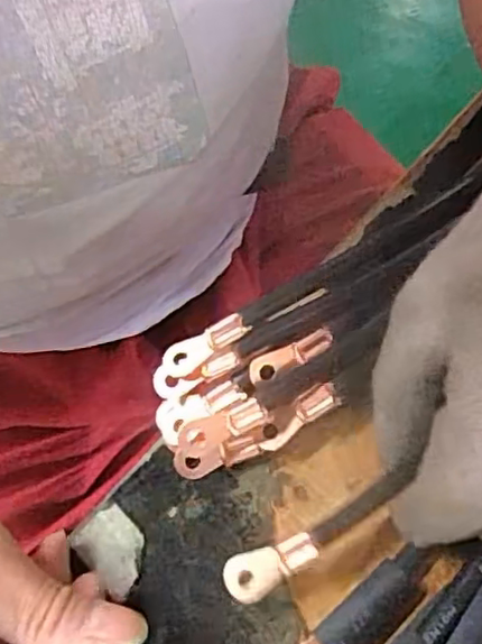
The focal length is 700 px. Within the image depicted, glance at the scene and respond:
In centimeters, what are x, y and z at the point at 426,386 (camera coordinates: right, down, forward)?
(6.5, 2.2, 24.8)

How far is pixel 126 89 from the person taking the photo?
0.921 ft

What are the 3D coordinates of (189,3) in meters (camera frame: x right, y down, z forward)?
(-0.020, -0.126, 0.271)

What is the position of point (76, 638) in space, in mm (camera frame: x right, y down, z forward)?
(-52, 100, 228)

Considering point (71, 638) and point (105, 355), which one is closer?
point (71, 638)

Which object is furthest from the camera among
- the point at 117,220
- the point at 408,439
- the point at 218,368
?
the point at 117,220

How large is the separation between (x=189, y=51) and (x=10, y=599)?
0.21 metres

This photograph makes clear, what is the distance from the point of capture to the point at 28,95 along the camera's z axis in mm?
262

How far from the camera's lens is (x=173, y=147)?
31.2 cm

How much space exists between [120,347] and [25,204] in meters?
0.18

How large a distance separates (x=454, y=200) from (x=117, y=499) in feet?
0.61

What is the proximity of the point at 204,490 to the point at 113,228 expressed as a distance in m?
0.13

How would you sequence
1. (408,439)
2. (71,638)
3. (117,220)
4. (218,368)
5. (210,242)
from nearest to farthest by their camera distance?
1. (71,638)
2. (408,439)
3. (218,368)
4. (117,220)
5. (210,242)

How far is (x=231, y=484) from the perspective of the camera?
0.29 m

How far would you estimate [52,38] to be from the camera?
9.94 inches

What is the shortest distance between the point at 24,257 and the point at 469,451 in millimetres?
210

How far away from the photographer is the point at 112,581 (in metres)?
0.28

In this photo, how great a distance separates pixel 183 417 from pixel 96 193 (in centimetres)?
10.6

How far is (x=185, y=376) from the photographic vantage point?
0.29 m

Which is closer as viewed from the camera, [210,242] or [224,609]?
[224,609]

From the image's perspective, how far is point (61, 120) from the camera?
10.83 inches

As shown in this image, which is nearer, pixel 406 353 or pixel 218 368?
pixel 406 353

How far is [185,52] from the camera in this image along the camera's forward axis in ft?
0.93
